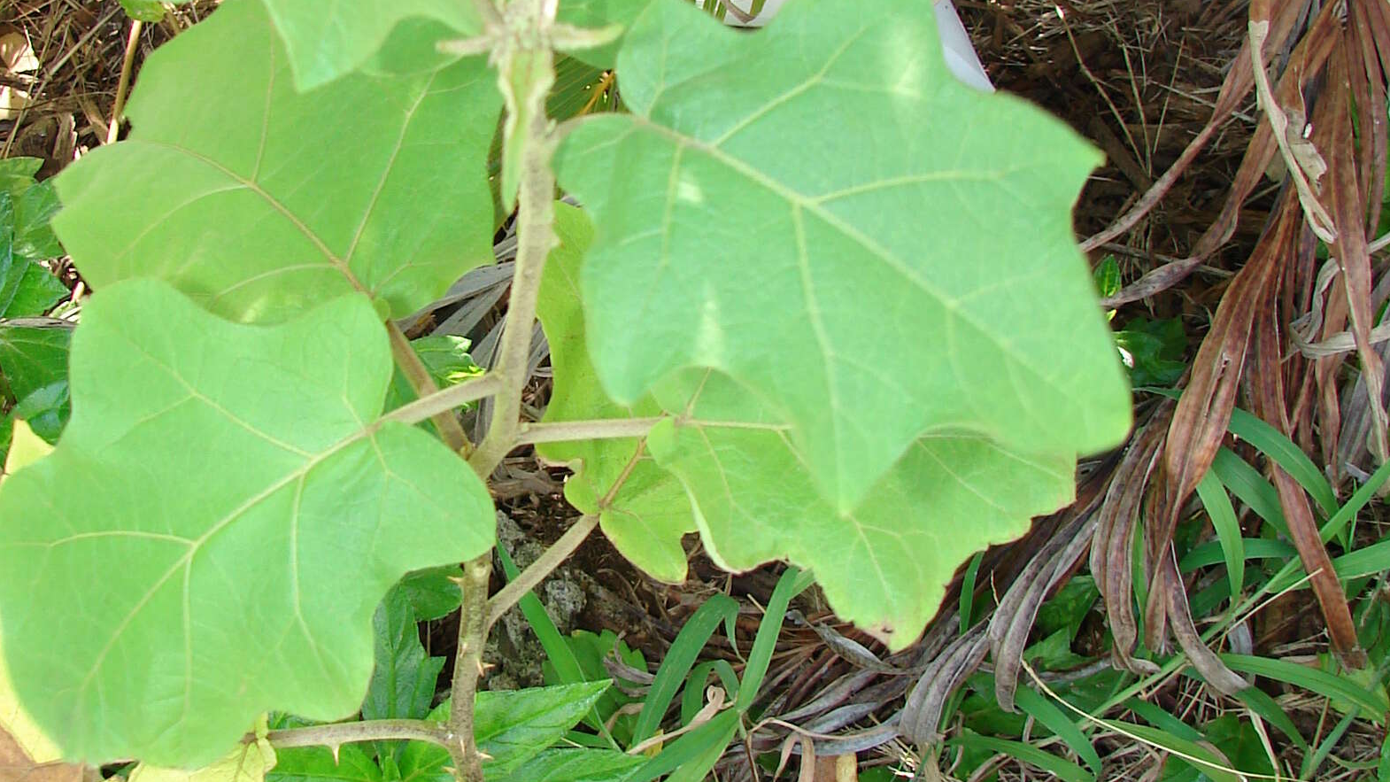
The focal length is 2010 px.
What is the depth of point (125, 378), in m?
0.640
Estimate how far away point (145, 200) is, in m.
0.690
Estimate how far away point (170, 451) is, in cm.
64.8
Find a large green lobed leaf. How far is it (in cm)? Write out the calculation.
Location: (845, 246)
Edge pixels: (620, 76), (1104, 445)
Size in pixels = √((1104 − 620)² + (445 − 76)²) = 609 px
Real size ≈ 16.8 cm
Depth = focal length × real size / size in pixels = 2010 × 16.8 / 609 = 55.4 cm
